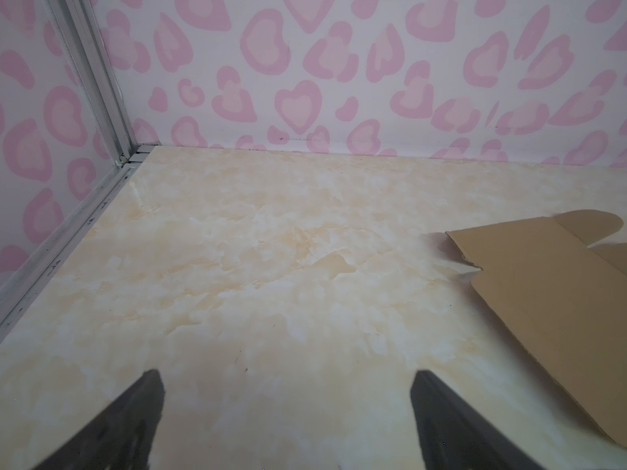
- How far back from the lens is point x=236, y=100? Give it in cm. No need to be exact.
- 40 centimeters
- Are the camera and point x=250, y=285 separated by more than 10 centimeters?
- yes
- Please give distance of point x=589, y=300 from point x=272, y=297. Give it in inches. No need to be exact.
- 12 inches
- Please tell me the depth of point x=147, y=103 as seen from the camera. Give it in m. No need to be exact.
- 0.39 meters
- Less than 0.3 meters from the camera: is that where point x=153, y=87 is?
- no
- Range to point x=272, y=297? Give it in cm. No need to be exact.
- 23 centimeters
